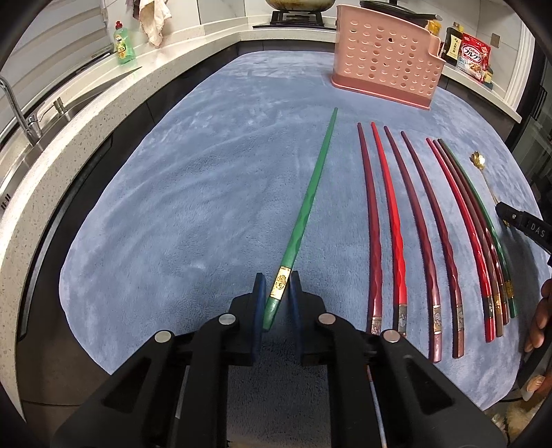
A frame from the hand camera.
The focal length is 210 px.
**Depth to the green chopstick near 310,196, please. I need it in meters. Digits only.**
0.156

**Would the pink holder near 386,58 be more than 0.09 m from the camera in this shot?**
yes

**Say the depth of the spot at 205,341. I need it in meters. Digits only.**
0.061

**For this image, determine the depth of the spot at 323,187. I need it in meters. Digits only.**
0.160

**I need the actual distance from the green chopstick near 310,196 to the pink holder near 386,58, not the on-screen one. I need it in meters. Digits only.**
0.267

